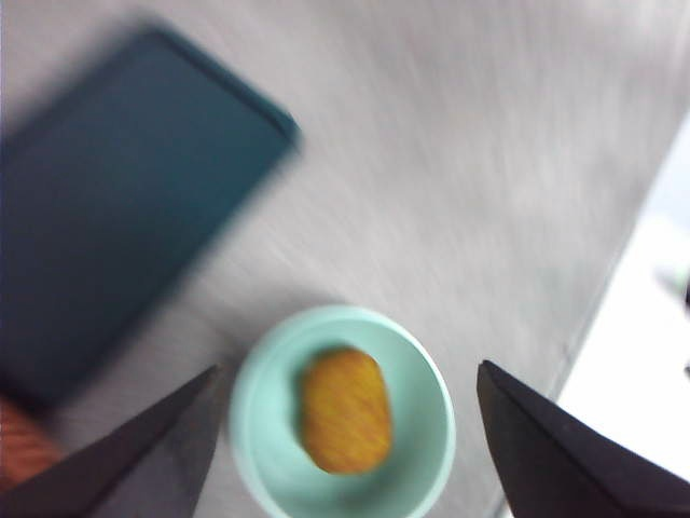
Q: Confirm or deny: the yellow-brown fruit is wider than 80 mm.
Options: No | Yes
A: No
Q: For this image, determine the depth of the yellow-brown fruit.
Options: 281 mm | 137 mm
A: 281 mm
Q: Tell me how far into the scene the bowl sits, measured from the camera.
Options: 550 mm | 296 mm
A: 296 mm
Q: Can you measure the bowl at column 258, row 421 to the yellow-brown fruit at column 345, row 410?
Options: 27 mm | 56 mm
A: 56 mm
